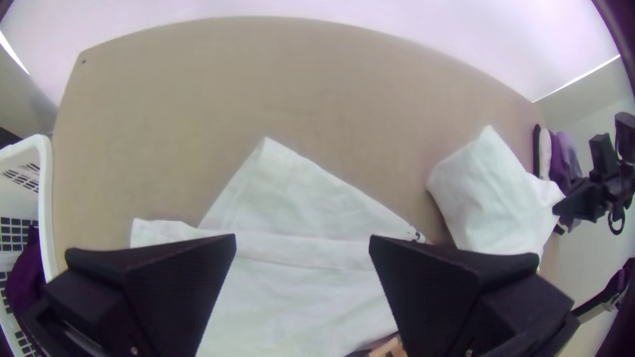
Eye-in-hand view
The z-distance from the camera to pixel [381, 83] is 24.6 cm.
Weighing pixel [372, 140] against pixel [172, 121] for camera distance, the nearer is pixel [172, 121].
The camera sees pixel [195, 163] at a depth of 18.6 cm.
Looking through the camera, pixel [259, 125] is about 20.4 cm away.
